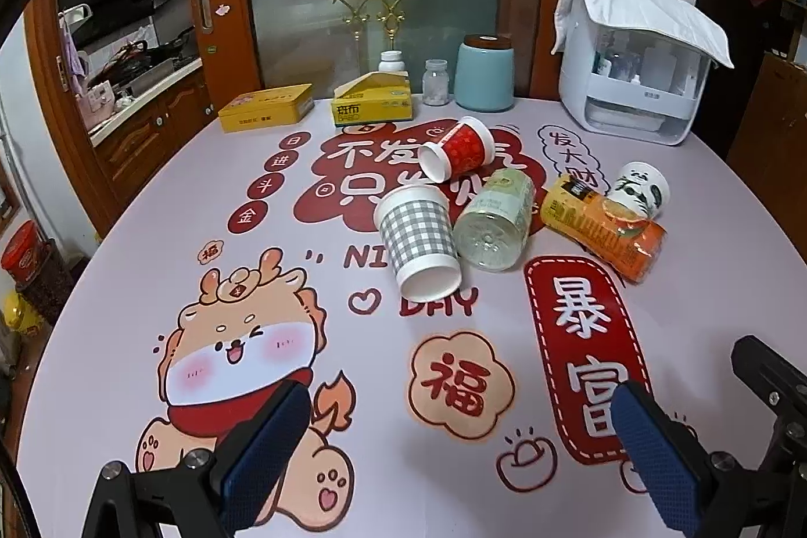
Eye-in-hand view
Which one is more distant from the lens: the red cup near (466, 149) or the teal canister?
The teal canister, it's more distant.

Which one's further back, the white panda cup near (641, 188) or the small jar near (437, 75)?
Looks like the small jar.

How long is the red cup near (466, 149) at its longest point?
I'd say 9.8 cm.

